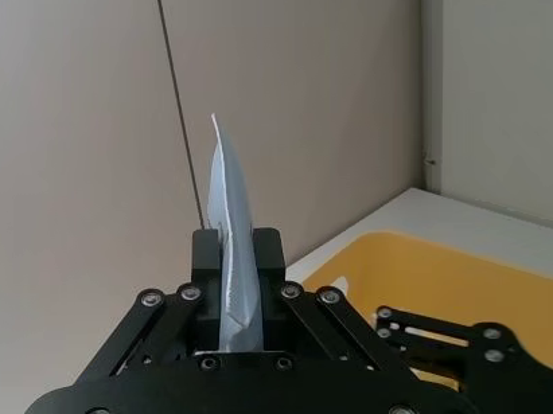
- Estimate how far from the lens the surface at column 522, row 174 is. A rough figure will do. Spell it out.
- Seventy-eight centimetres
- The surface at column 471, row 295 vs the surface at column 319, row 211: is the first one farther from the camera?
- No
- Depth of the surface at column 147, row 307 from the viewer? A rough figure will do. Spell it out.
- Fourteen centimetres
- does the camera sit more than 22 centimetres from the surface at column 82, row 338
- Yes
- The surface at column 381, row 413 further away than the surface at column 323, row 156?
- No
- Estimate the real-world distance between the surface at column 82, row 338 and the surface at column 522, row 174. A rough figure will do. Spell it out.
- Sixty-two centimetres
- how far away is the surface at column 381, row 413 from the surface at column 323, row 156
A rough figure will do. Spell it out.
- Sixty-four centimetres
